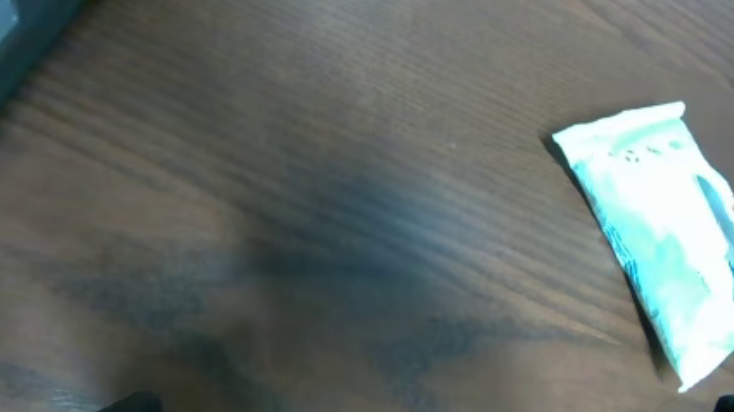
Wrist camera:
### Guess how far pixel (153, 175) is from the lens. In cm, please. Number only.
20.0

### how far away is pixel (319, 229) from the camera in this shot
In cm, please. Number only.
21.1

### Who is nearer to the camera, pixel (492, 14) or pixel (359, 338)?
pixel (359, 338)

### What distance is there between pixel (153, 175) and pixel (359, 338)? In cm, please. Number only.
9.0

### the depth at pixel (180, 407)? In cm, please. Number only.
17.7

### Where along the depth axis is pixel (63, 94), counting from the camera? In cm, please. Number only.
20.2

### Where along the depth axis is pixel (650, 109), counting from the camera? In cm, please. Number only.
27.0

